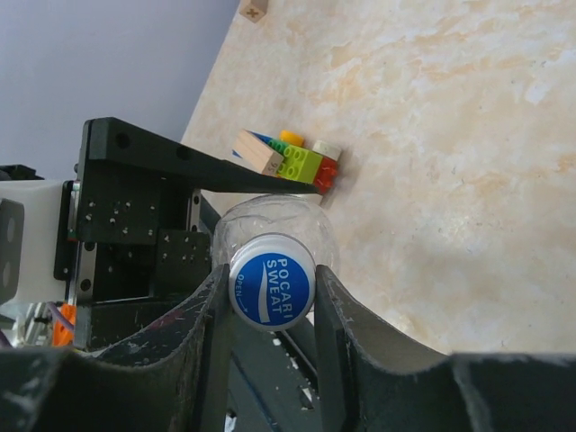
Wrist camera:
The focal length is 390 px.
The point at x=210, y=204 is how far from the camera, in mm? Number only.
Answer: 571
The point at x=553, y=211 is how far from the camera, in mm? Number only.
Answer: 235
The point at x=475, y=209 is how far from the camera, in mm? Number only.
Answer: 272
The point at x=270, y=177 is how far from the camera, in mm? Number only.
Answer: 217
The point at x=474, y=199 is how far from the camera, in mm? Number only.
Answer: 274
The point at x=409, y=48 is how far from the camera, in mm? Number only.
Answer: 351
